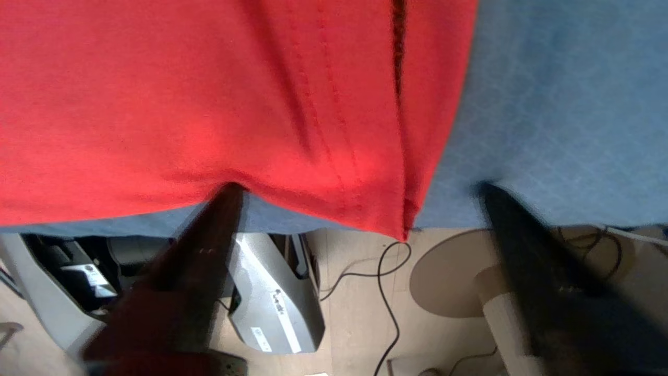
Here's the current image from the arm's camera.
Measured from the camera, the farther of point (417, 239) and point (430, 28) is point (417, 239).
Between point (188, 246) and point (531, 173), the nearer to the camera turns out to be point (188, 246).
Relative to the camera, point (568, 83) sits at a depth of 86 millimeters.
